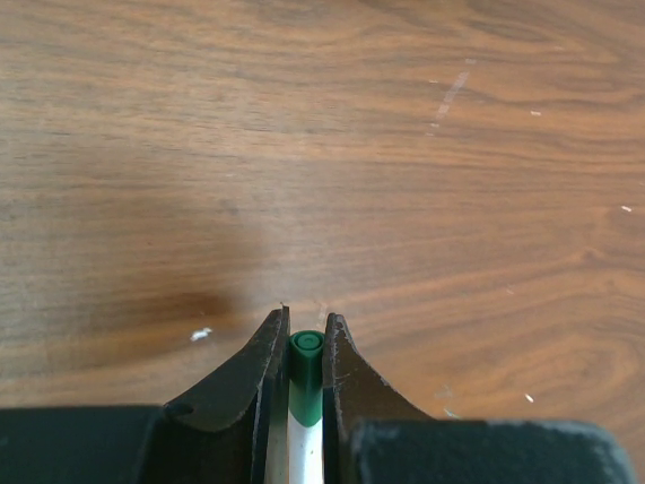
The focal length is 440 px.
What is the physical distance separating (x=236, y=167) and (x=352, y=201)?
5.5cm

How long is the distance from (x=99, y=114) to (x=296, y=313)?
0.111 metres

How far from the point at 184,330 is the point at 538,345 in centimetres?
21.2

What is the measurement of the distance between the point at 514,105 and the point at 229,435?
0.759ft

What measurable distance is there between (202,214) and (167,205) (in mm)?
14

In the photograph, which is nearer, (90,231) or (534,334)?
(90,231)

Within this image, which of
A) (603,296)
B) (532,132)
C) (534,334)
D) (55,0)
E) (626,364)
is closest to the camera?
(55,0)

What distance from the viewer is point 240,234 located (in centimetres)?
18.5

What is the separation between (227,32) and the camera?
17.2cm

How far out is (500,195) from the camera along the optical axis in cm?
23.8

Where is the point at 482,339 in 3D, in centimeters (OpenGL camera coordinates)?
(9.2, -5.6, -24.9)

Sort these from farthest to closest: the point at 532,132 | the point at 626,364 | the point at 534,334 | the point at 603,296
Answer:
1. the point at 626,364
2. the point at 603,296
3. the point at 534,334
4. the point at 532,132

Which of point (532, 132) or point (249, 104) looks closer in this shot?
point (249, 104)

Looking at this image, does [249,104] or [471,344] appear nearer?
[249,104]

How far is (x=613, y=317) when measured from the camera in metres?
0.296

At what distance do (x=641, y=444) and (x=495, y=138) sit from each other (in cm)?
28.8

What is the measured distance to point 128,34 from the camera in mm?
159

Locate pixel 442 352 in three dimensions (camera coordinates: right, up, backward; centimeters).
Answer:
(6.6, -6.0, -23.8)

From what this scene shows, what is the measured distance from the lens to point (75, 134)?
157 mm

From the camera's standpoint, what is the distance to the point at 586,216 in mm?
269

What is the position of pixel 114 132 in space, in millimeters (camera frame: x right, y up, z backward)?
(-75, 40, -162)

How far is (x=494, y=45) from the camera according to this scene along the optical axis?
0.728 feet

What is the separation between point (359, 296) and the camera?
0.213 m
